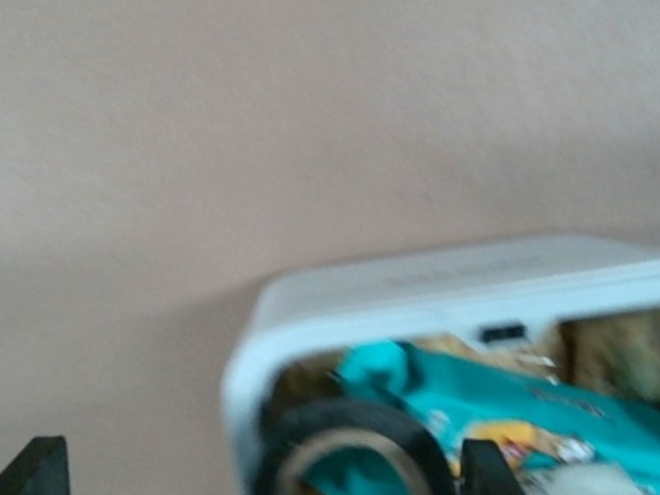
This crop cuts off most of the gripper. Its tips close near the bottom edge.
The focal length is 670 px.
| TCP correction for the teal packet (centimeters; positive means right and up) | +7.7, +0.7 |
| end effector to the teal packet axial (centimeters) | 1.9 |
